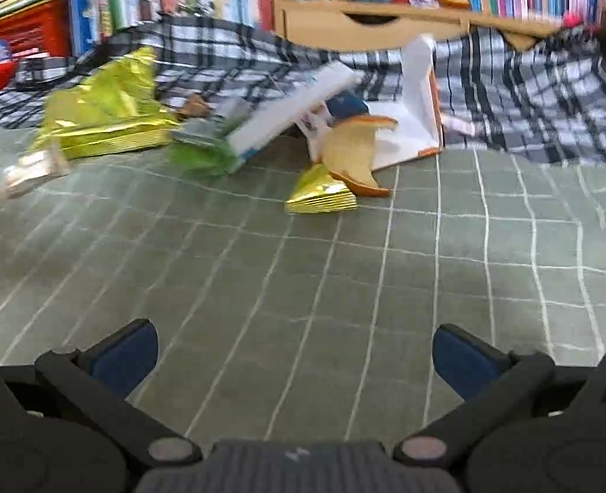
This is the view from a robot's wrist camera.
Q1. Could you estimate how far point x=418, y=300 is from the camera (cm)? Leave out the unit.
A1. 21.2

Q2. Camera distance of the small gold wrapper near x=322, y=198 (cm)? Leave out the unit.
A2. 24.0

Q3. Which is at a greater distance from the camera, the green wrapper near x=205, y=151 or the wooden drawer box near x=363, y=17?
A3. wooden drawer box

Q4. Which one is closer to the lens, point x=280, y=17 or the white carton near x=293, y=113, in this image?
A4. white carton near x=293, y=113

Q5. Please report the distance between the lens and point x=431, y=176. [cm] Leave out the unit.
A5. 29.2

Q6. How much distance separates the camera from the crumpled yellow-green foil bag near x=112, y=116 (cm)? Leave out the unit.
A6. 36.2

